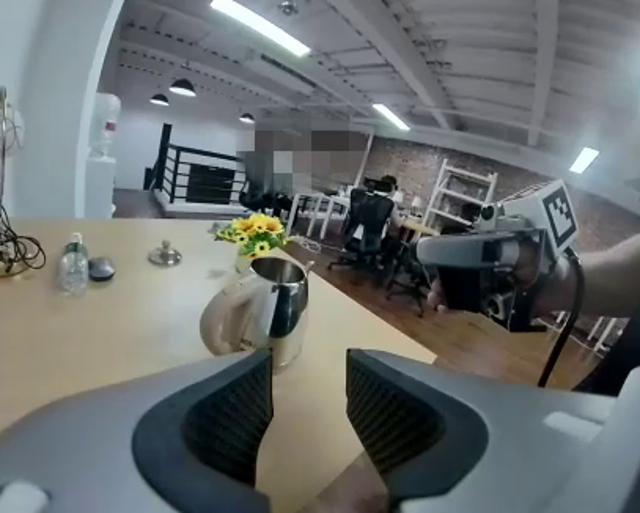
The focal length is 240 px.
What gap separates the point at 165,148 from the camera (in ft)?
10.832

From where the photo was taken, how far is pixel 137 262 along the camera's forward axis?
540 mm

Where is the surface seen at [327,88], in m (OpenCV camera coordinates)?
(0.186, -3.158, 3.881)

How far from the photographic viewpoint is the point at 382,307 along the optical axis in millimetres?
2394

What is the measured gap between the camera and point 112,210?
1.434 metres

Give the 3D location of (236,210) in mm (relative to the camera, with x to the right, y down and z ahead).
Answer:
(-1378, -765, 3732)

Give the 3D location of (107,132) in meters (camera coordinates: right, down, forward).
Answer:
(-1.505, -0.864, 1.190)

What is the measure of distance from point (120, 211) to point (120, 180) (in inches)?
95.91

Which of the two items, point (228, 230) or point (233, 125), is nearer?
point (228, 230)

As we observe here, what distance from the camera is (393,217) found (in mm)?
2617

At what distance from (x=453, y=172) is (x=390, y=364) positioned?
5.162 meters

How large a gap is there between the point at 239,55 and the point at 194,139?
2.251m

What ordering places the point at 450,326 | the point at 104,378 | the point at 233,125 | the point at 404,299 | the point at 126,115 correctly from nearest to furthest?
1. the point at 104,378
2. the point at 450,326
3. the point at 404,299
4. the point at 126,115
5. the point at 233,125

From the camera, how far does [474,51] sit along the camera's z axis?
6.196 ft

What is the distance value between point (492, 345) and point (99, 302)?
10.160 feet

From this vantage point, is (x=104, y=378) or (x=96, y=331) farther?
(x=96, y=331)

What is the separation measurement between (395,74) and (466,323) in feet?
12.129

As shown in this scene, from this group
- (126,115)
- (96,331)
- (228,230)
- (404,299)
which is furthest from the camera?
(126,115)

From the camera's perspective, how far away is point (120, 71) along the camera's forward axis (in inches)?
123.13

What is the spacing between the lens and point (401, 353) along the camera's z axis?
55.2 centimetres

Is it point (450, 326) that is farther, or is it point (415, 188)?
point (415, 188)

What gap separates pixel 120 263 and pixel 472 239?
2.392 feet

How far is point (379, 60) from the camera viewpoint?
9.191 ft
